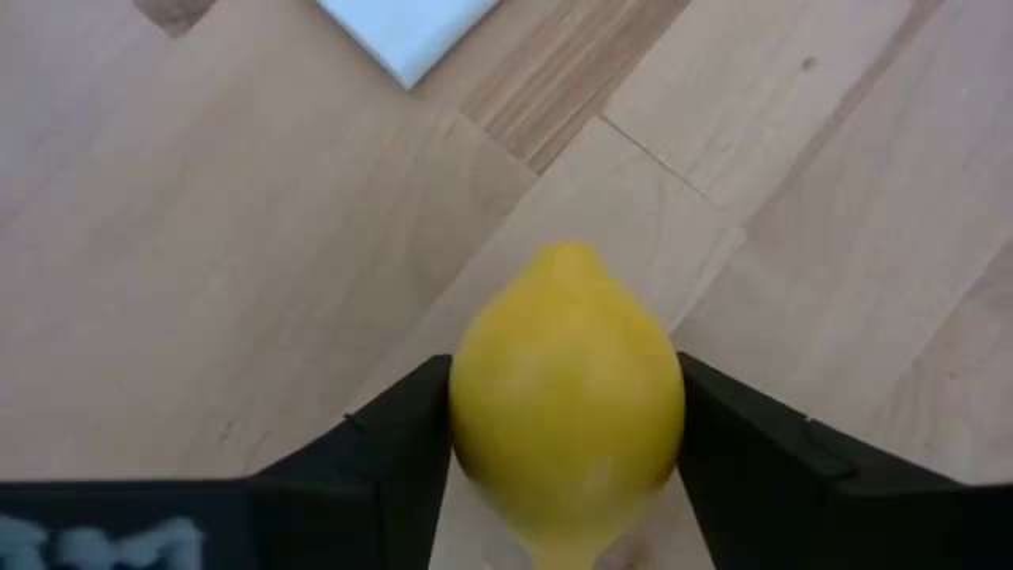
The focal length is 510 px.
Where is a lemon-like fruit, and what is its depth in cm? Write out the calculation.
Pixel: (569, 406)
Opposite edges: (477, 313), (648, 502)
Span in pixels = √((648 − 477)² + (502 − 313)²) = 255 px
Physical span ≈ 4.2 cm
Distance from the camera = focal length × physical span ÷ span in pixels = 510 × 4.2 ÷ 255 = 8.4 cm
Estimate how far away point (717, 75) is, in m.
0.125
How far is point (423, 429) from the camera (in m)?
0.077
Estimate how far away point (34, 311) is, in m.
0.123
